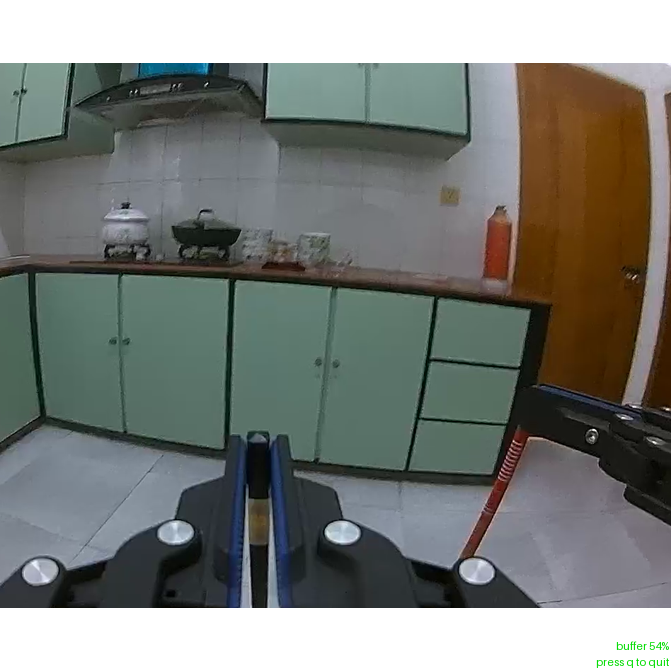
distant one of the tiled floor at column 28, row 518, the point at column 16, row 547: the tiled floor at column 28, row 518
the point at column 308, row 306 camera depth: 155 cm
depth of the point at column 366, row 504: 153 cm
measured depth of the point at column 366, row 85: 145 cm
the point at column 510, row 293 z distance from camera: 159 cm
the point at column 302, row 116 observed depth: 149 cm
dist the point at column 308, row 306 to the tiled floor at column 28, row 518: 125 cm
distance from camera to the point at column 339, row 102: 147 cm
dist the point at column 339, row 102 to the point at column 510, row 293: 96 cm
